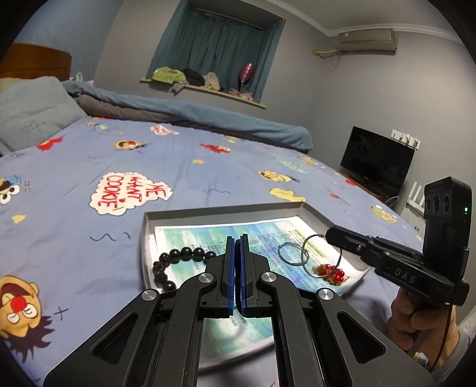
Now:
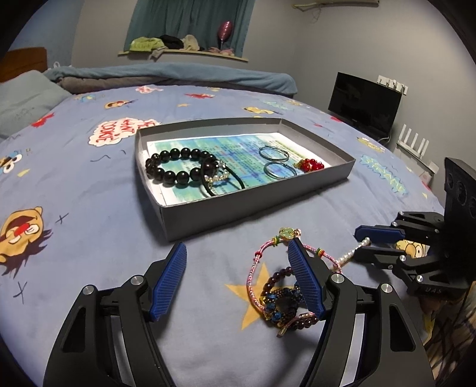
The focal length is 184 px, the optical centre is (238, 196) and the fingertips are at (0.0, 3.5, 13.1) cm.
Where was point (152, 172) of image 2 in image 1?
[161, 282]
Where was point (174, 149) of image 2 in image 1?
[186, 248]
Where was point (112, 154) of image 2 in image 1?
[114, 233]
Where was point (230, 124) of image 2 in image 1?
[249, 211]
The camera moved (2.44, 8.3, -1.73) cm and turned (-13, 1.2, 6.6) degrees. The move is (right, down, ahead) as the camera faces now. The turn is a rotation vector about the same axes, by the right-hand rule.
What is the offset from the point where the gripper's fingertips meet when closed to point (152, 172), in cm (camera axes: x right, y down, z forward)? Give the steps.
Match in image 1: (161, 282)
Lens distortion: too large to triangulate
Estimated depth ≈ 18.6 cm
Right of the camera ≈ -9.4 cm
Down from the camera ≈ -2.7 cm
From the fingertips = (right, down, depth) - fingertips = (-9.4, -2.7, 18.6) - (0.0, 3.5, 13.1) = (-9.4, -6.2, 5.5) cm
Between the fingers? no
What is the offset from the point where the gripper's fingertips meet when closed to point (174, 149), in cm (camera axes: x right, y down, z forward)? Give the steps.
Match in image 1: (186, 248)
Lens distortion: too large to triangulate
Estimated depth ≈ 22.8 cm
Right of the camera ≈ -8.5 cm
Down from the camera ≈ -6.3 cm
From the fingertips = (right, down, depth) - fingertips = (-8.5, -6.3, 22.8) - (0.0, 3.5, 13.1) = (-8.5, -9.8, 9.7) cm
Between the fingers? no
